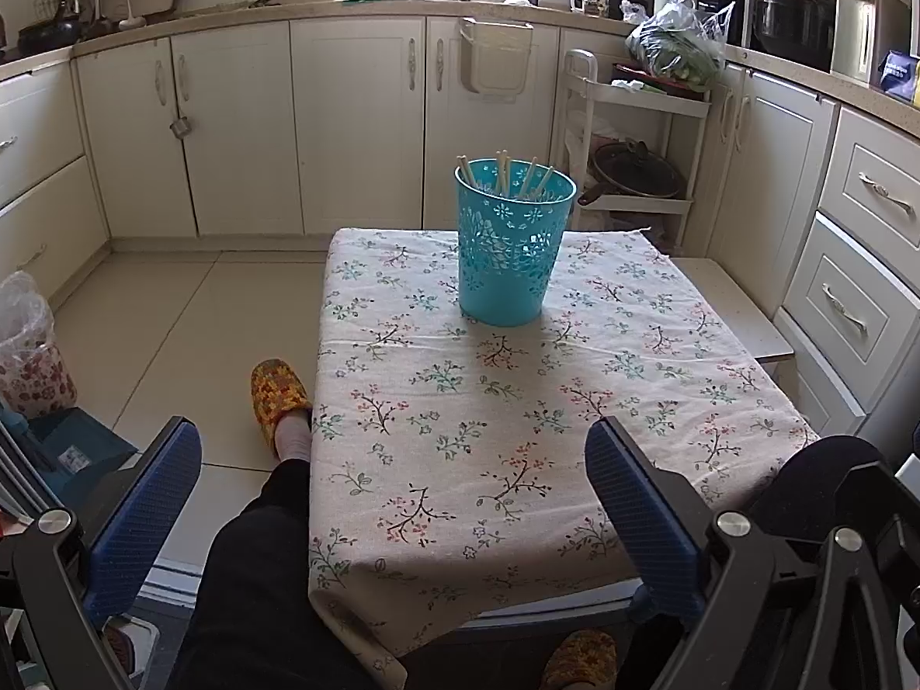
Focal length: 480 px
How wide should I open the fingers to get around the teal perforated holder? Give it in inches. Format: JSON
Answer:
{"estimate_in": 4.4}
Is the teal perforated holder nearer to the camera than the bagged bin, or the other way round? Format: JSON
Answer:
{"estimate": "teal perforated holder"}
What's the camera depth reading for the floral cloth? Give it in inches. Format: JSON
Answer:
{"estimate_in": 15.5}
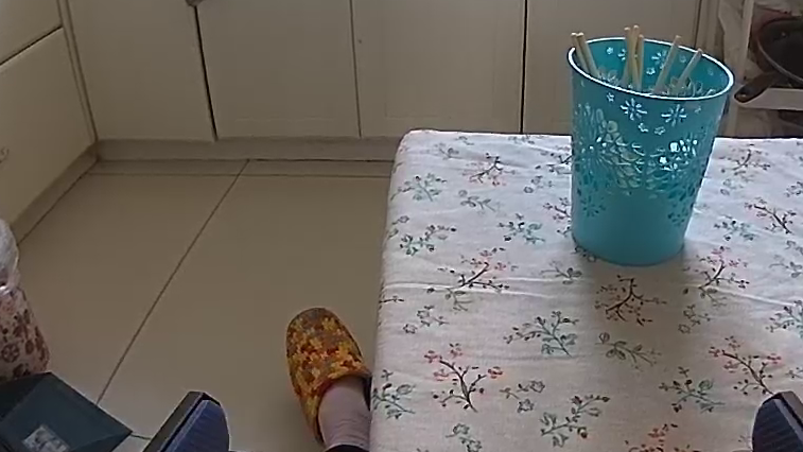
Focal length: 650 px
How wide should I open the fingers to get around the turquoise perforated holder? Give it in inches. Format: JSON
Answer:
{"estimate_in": 4.4}
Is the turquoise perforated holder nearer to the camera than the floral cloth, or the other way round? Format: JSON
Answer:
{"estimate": "floral cloth"}
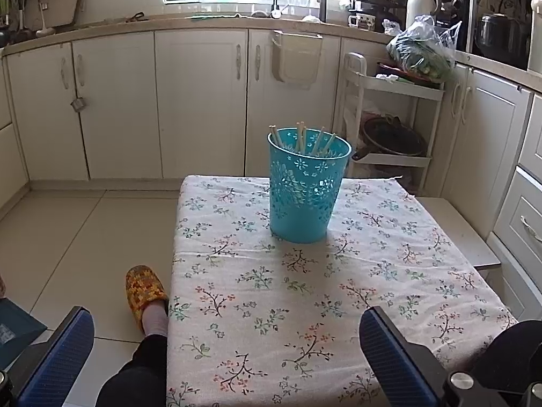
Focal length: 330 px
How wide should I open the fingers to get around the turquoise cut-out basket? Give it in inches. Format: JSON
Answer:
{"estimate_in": 4.3}
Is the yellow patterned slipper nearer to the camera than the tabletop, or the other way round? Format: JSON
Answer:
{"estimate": "tabletop"}
